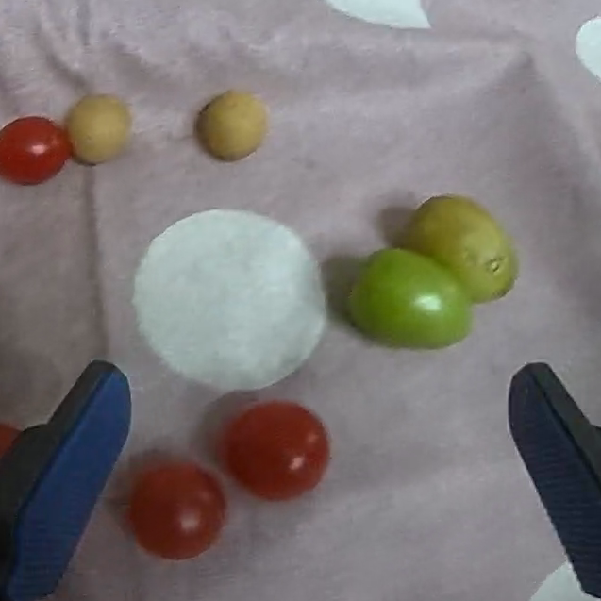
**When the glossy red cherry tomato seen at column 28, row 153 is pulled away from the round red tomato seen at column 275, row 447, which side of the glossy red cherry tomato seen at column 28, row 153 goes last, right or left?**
right

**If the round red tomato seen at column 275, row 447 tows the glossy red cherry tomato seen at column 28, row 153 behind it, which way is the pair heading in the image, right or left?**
right

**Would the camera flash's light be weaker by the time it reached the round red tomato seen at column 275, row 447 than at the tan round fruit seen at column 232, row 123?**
no

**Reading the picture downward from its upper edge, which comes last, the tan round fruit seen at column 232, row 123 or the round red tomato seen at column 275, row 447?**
the round red tomato

